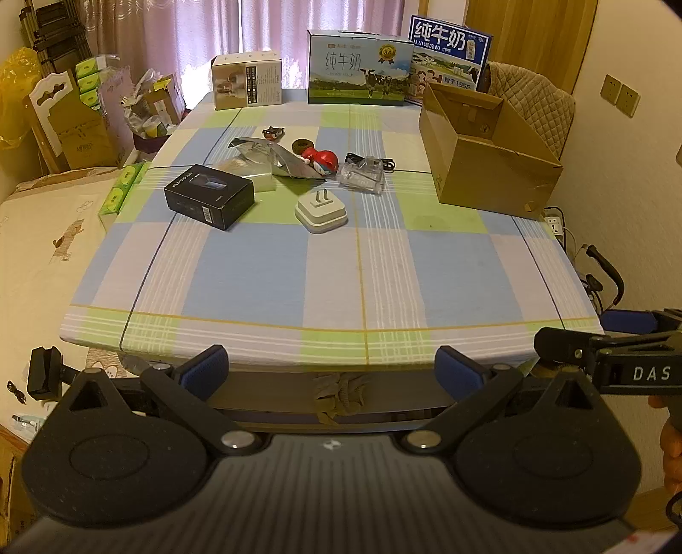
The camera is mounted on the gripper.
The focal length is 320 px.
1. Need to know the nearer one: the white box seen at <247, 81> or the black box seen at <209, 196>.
the black box
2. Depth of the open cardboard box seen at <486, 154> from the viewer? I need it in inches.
17.2 in
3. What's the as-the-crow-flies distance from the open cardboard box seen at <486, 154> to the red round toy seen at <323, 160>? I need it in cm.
27.4 cm
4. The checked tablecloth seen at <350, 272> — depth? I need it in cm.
40.8 cm
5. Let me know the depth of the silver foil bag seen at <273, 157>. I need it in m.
0.515 m
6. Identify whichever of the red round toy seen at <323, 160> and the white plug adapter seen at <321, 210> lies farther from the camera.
the red round toy
